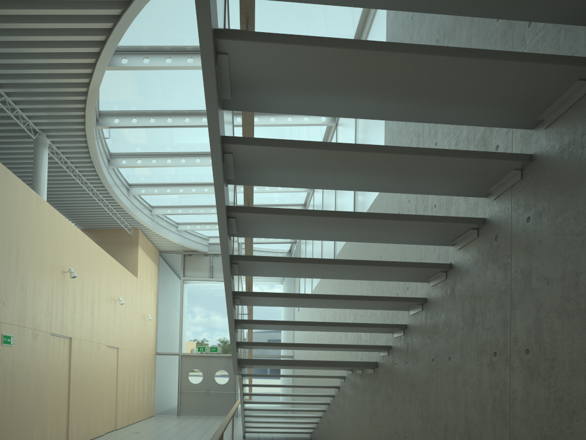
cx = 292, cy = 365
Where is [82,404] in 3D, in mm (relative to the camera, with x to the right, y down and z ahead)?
(-4145, 756, 9557)

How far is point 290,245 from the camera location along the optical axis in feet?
56.4

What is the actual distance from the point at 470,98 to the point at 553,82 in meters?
0.33

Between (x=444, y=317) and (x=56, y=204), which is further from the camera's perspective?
(x=56, y=204)

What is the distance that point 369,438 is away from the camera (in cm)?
557

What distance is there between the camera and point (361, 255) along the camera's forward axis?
6250 mm

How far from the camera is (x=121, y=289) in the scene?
1218cm

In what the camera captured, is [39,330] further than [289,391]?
No

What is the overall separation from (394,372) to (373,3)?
3.26m

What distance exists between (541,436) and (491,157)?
136 centimetres

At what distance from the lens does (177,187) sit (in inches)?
466

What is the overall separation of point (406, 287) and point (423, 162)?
1980 mm

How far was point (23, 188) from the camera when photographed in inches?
275

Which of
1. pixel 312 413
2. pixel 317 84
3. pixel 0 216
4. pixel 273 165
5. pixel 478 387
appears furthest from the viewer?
pixel 312 413

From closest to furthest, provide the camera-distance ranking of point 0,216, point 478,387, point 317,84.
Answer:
point 317,84
point 478,387
point 0,216

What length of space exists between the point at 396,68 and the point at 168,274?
15.7 m

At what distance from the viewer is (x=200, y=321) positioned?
1686 centimetres

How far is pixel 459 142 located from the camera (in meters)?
3.26

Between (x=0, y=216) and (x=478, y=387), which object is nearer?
(x=478, y=387)

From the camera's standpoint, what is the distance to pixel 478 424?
2.90 meters

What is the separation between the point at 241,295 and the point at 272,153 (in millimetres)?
1470

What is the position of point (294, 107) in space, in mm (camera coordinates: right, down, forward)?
(7, -1185, 2234)

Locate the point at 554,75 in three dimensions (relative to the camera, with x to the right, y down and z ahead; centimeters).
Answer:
(106, -117, 196)
